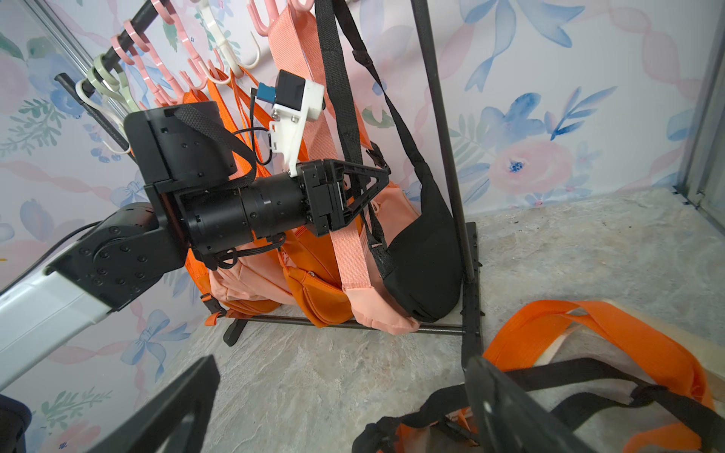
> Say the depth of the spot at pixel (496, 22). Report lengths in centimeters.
41.9 centimeters
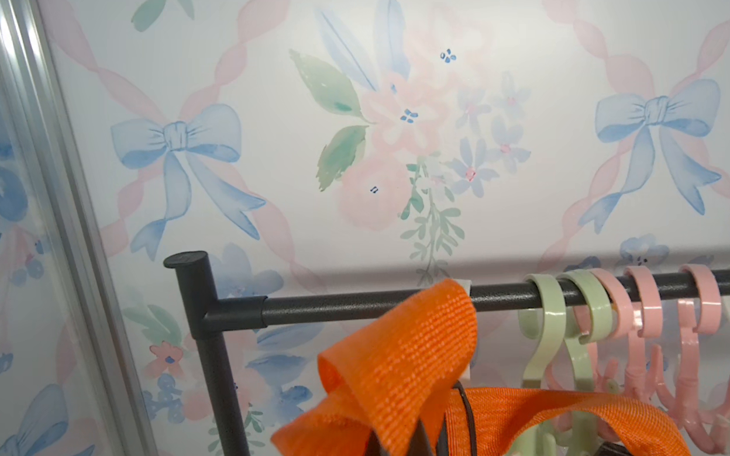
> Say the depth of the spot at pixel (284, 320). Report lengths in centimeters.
25.0 centimeters
